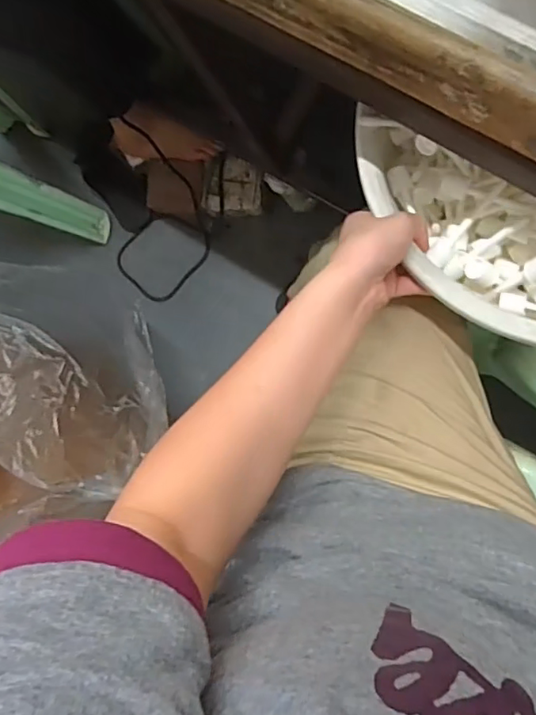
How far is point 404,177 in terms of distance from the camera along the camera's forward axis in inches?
18.22

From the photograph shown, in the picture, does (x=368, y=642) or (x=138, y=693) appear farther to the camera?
(x=368, y=642)

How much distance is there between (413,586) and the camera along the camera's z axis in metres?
0.287

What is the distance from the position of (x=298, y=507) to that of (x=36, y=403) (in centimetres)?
38.6

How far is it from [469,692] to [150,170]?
1.036m

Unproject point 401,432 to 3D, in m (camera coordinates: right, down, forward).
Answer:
(0.100, 0.056, 0.413)

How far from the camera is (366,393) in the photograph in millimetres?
434

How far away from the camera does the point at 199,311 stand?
1.156 metres

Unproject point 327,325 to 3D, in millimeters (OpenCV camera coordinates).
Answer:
(40, -21, 364)

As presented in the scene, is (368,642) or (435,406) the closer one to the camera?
(368,642)

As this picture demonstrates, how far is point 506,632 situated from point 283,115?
690mm

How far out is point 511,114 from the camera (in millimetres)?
302

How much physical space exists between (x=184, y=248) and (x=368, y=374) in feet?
2.428

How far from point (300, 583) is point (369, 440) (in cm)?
12.7

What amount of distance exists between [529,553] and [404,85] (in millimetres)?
293

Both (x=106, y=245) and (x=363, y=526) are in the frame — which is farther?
(x=106, y=245)

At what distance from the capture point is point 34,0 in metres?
0.830

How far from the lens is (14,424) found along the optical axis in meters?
0.659

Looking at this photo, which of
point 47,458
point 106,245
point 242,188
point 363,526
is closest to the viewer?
point 363,526

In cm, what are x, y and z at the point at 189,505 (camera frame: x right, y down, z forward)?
(-3.9, 7.8, 30.7)

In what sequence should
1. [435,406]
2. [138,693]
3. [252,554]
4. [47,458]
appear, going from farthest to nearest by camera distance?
[47,458]
[435,406]
[252,554]
[138,693]

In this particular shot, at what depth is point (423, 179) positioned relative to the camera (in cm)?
46.2

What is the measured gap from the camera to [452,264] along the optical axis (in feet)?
1.436
